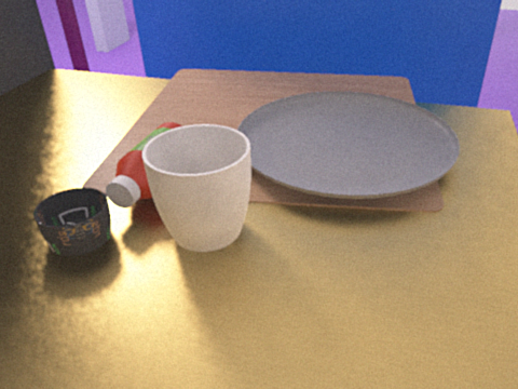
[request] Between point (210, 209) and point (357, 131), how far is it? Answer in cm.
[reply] 29.5
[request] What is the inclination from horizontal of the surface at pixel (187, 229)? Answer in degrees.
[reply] 79
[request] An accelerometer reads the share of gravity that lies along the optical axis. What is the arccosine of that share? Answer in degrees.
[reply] 56
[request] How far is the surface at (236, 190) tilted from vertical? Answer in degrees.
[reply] 4
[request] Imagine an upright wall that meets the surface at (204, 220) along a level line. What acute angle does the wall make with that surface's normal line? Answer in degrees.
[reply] 82
